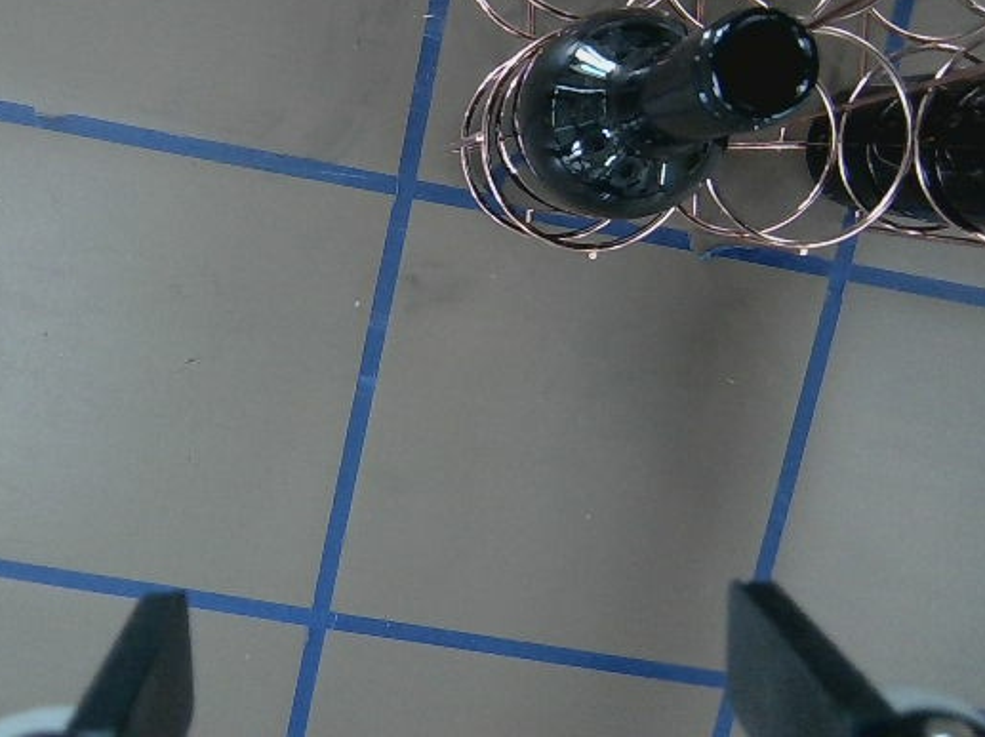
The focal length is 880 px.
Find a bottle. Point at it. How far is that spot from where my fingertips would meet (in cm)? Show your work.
Where the fingertips would meet: at (453, 604), depth ≈ 16.0 cm
Bottle: at (631, 103), depth ≈ 26.3 cm
Ahead = object depth - fingertip depth = 26.3 - 16.0 = 10.3 cm
Right of the fingertips ≈ 6.0 cm
Down from the fingertips ≈ -11.1 cm
Total distance = √(ahead² + right² + down²) = √(10.3² + 6.0² + (-11.1)²) = 16.3 cm
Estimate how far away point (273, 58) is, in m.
0.442
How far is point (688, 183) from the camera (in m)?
0.298
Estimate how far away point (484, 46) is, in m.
0.446
